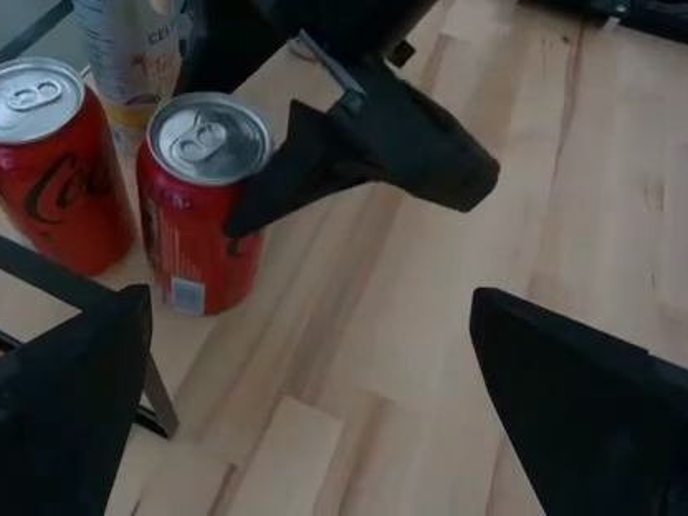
If this photo were printed on thin paper and viewed from the printed side, on which side would the red can near (x=202, y=202) be: right or left?
Left.

Could the gripper sweep through the whole left half of the photo and hit the pale can near (x=128, y=4)?
Yes.

Suppose you tipped the photo onto its side so its top edge faced right. Which of the pale can near (x=128, y=4) or the red can near (x=202, y=202) would sit nearer the right edge?
The pale can.

